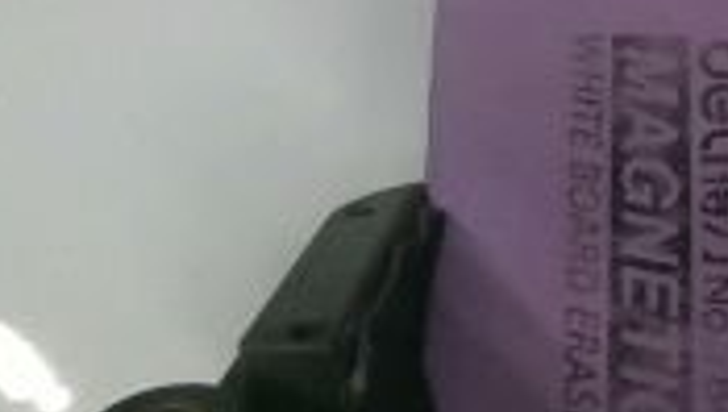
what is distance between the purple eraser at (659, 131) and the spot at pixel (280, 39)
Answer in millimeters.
74
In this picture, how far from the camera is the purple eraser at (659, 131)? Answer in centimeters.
8.3
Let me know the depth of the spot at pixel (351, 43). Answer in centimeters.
14.0
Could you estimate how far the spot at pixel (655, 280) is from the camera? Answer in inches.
3.2
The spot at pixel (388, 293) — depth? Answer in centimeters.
7.7
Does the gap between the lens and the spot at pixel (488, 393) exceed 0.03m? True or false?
true
